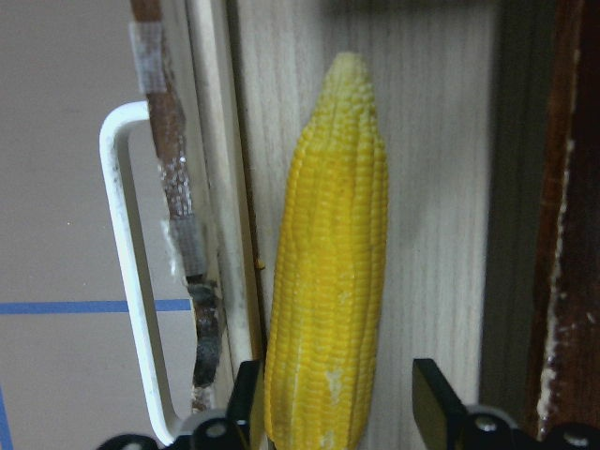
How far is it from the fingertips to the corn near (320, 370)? 0.029 m
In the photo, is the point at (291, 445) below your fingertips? yes
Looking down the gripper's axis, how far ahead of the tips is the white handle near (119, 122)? 0.021 m
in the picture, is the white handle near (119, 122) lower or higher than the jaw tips higher
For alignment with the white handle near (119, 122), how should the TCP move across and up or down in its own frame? left by 0.084 m, up by 0.097 m
